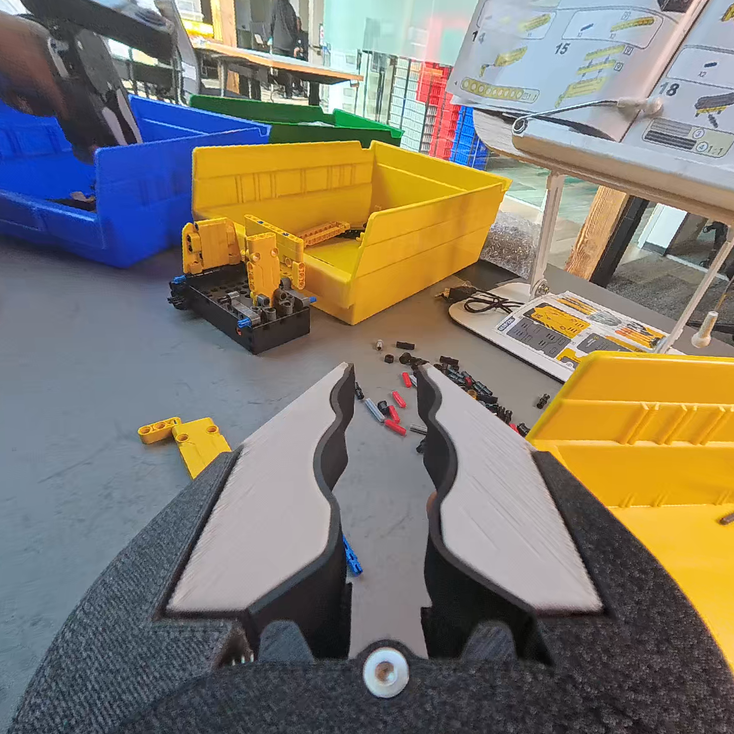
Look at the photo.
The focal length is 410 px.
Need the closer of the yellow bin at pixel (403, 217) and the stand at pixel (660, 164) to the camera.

the stand

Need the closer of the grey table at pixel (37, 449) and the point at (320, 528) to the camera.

the point at (320, 528)

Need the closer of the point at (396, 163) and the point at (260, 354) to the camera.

the point at (260, 354)

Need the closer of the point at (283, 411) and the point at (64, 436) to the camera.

the point at (283, 411)

